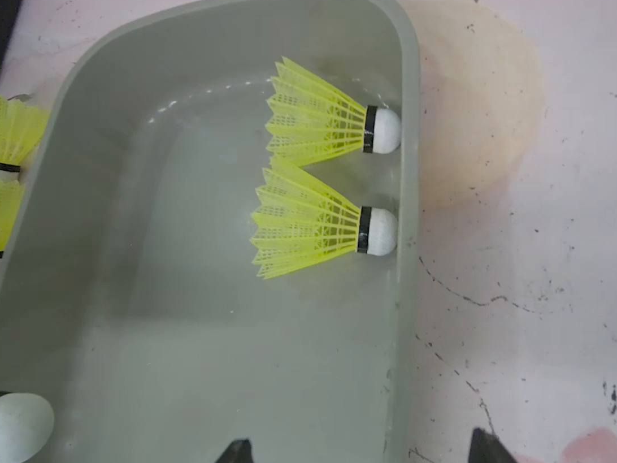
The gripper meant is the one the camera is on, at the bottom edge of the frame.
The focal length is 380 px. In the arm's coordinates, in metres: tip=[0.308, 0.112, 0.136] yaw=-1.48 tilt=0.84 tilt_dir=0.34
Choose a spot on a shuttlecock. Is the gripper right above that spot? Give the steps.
Shuttlecock: pixel (320, 126)
Spot straight below the gripper: (399, 434)
Offset right in the picture ≈ -0.045 m
Offset up in the picture ≈ 0.149 m
Picture right, in the arm's axes = (cos(yaw), sin(yaw)) = (cos(-1.48), sin(-1.48)) = (0.091, -0.996)
Picture up, in the arm's axes = (-sin(yaw), cos(yaw)) = (0.996, 0.091)
Move = offset right × picture right + offset up × picture up = -0.045 × (0.091, -0.996) + 0.149 × (0.996, 0.091) = (0.144, 0.058) m
Goal = tip + move = (0.308, 0.112) + (0.144, 0.058) = (0.452, 0.170) m
Length of the move = √(0.144² + 0.058²) = 0.155 m
Lined up (within 0.02 m)? 0.155 ≥ 0.02, so no
